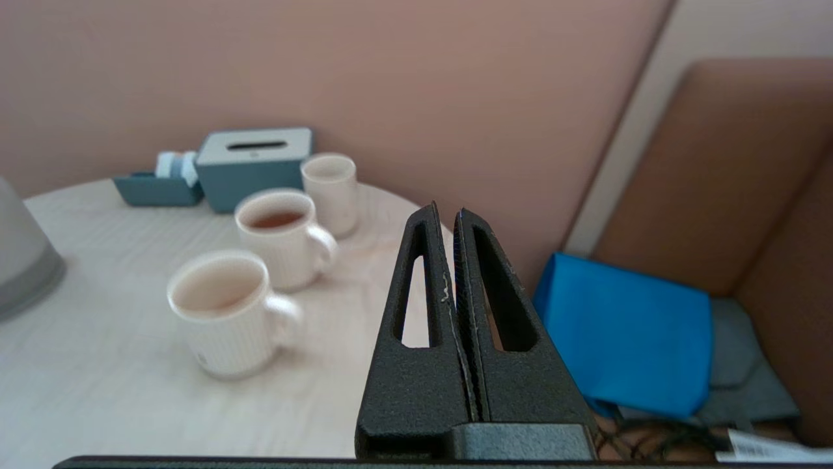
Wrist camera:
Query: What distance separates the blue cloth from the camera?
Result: 748 mm
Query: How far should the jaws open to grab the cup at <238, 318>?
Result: 97 mm
